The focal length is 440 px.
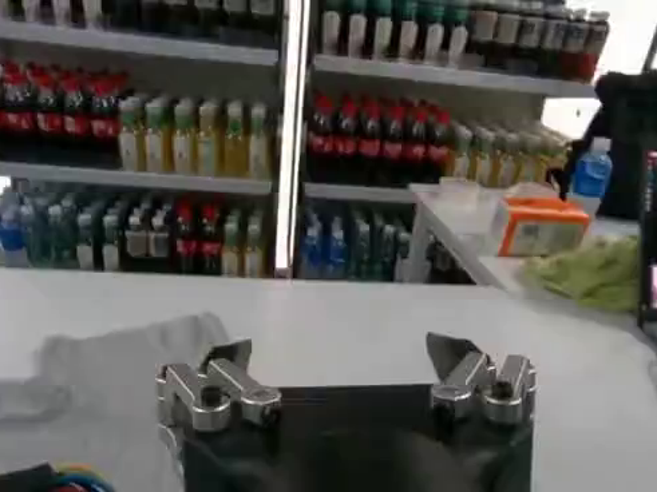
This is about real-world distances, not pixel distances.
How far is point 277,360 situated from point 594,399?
33.3cm

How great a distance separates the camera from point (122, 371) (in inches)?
16.41

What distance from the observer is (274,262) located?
133.3cm

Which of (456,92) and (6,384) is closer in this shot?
(6,384)

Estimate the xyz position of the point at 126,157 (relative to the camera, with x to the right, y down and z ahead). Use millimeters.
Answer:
(-574, -252, 1263)

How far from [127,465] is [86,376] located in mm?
118

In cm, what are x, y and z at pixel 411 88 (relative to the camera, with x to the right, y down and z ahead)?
(29.3, -55.3, 156.5)

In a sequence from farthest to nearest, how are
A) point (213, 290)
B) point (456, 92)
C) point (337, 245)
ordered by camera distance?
point (456, 92), point (337, 245), point (213, 290)

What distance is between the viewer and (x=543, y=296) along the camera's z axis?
25.90 inches

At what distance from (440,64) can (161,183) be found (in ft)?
2.88

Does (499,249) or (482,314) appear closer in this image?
(482,314)

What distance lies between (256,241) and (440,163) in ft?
2.03

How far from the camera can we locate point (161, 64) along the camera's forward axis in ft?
4.86

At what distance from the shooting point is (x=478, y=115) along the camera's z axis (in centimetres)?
163.0

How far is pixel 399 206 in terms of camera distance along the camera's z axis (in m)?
1.59

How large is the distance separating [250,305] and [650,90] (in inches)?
46.16

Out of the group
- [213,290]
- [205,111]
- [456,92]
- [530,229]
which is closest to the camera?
[213,290]

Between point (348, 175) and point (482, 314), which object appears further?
point (348, 175)

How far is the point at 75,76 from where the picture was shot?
1.28 m

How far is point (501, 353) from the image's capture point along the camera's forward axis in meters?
0.51

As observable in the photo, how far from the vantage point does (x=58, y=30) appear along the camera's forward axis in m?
1.14

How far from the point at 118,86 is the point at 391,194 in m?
0.86

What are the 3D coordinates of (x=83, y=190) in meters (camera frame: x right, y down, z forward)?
(-0.813, -0.184, 1.472)
